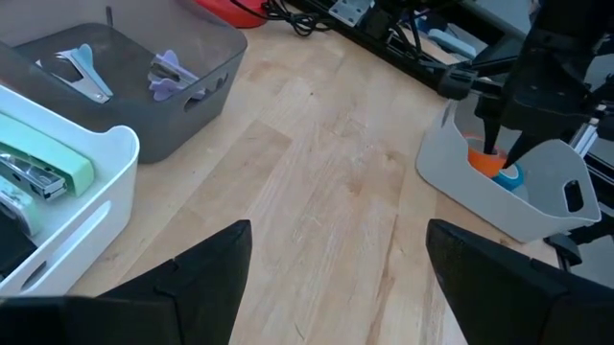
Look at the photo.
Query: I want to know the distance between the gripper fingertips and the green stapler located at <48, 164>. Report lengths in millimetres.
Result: about 214mm
